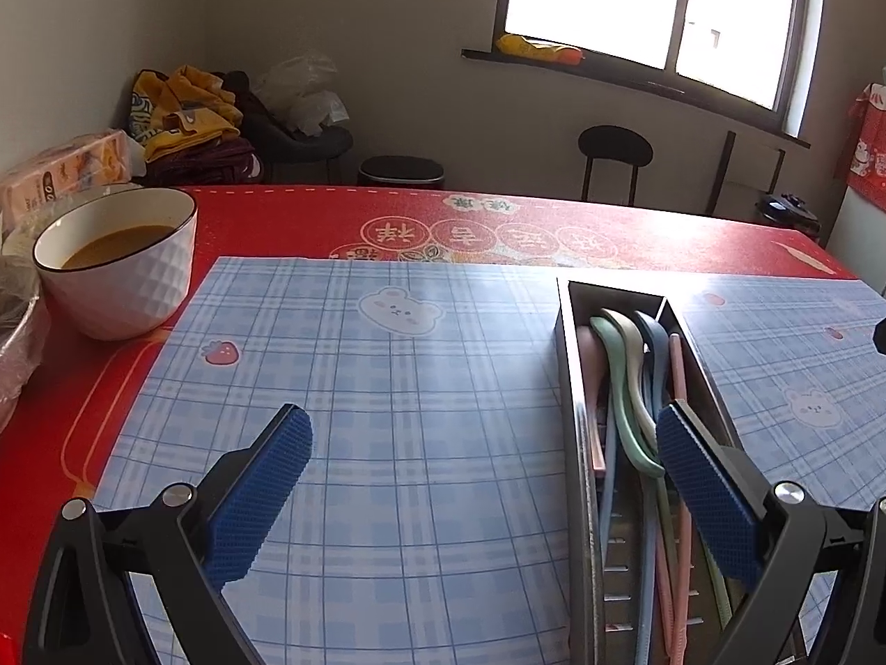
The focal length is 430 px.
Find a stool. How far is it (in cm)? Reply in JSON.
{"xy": [400, 171], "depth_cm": 107.9}
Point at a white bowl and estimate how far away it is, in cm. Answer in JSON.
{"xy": [122, 297], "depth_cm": 20.7}
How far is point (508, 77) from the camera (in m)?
1.157
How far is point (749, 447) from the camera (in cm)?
23.3
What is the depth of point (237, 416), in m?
0.207
